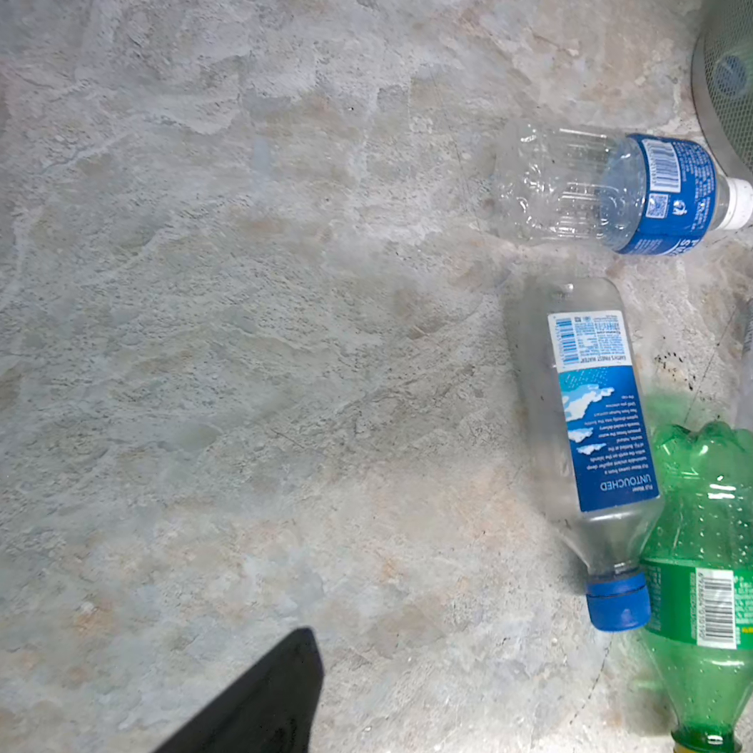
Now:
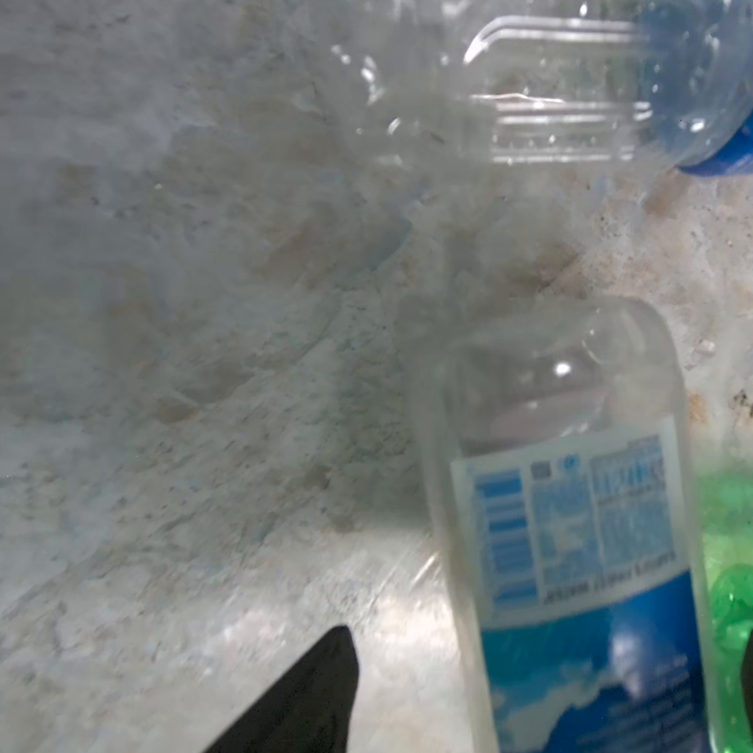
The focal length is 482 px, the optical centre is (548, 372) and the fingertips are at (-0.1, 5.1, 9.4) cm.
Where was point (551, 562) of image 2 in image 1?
[582, 349]
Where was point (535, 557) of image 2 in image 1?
[577, 347]
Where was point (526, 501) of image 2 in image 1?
[573, 328]
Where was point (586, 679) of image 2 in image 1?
[596, 392]
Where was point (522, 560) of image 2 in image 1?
[572, 347]
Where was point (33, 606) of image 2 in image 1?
[349, 410]
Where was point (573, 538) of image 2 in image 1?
[589, 342]
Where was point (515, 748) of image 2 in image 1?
[572, 417]
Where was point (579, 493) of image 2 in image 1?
[591, 328]
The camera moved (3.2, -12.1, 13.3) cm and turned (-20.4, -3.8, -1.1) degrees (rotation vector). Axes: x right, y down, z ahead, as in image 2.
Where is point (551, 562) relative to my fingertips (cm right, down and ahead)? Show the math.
In image 1: (582, 349)
Lens distortion: small
With the camera's turn undone = (582, 349) rotated by (20.4, 3.8, 1.1) degrees = (621, 166)
Disparity in y = 166 - 562 = -396 px
Pixels from centre = 166 - 372 = -206 px
Depth = (focal length * move down - pixels from centre * move ahead) / disparity = (482 * (-12.1) - (-206) * 13.3) / (-396) = (-5832.2 - (-2739.8)) / (-396) = -3092.4 / (-396) = 7.8 cm
Right of the camera: about 0.0 cm
Down from the camera: about 2.9 cm
From the fingertips = (right, down, depth) - fingertips = (0.0, 2.9, 7.8) - (-0.1, 5.1, 9.4) = (0.1, -2.2, -1.6) cm
Between the fingers? no
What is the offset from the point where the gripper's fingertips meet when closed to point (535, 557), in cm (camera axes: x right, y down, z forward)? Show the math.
In image 1: (577, 347)
Lens distortion: small
With the camera's turn undone = (577, 347) rotated by (20.4, 3.8, 1.1) degrees = (616, 164)
Disparity in y = 164 - 557 = -393 px
Pixels from centre = 164 - 372 = -208 px
Depth = (focal length * move down - pixels from centre * move ahead) / disparity = (482 * (-12.1) - (-208) * 13.3) / (-393) = (-5832.2 - (-2766.4)) / (-393) = -3065.8 / (-393) = 7.8 cm
Right of the camera: about -0.2 cm
Down from the camera: about 2.8 cm
From the fingertips = (right, down, depth) - fingertips = (-0.2, 2.8, 7.8) - (-0.1, 5.1, 9.4) = (-0.1, -2.3, -1.6) cm
Between the fingers? no
